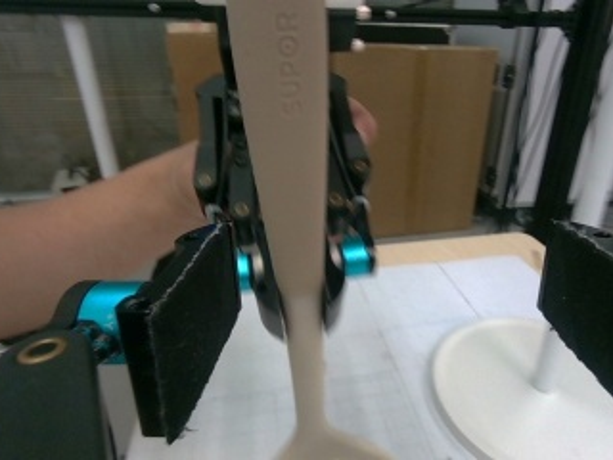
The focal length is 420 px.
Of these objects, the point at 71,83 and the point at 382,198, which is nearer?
the point at 382,198

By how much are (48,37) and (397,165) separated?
1936 mm

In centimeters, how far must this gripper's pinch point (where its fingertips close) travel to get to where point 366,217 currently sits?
6.8

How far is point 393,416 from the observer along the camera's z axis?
372mm

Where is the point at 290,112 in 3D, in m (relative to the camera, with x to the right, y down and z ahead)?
(-0.004, -0.028, 0.099)

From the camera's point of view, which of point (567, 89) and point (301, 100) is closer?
point (301, 100)

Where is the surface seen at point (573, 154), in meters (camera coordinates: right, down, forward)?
(0.847, -0.241, 1.239)

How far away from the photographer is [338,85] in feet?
0.70

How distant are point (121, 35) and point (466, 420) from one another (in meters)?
2.75

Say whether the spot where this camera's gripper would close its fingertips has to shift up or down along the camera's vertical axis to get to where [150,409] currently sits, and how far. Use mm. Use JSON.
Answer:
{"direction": "down", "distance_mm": 23}

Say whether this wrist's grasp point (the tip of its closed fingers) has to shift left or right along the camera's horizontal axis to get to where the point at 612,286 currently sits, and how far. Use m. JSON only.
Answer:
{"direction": "right", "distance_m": 0.038}

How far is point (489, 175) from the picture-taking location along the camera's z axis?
2107 millimetres

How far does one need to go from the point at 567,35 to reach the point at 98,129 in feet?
6.59

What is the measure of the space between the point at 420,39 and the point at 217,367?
1849mm

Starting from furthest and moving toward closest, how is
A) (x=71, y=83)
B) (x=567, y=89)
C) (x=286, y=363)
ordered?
1. (x=71, y=83)
2. (x=567, y=89)
3. (x=286, y=363)

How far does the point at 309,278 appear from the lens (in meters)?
0.13

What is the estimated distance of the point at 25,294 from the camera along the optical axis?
12.23 inches

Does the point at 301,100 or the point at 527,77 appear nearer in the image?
the point at 301,100

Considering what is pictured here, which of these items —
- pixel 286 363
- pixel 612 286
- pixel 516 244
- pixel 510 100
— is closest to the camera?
pixel 612 286

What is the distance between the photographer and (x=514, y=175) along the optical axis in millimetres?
1315

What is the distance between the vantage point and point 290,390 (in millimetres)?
408

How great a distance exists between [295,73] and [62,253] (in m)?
0.27

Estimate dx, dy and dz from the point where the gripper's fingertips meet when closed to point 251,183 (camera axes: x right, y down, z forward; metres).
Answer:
(-0.042, -0.026, 0.069)

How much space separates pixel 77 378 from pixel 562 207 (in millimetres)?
1537

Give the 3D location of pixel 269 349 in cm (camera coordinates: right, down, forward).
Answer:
(-4.0, 13.1, 46.1)

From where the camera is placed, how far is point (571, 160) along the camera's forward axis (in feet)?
4.09

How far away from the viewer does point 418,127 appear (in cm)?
186.4
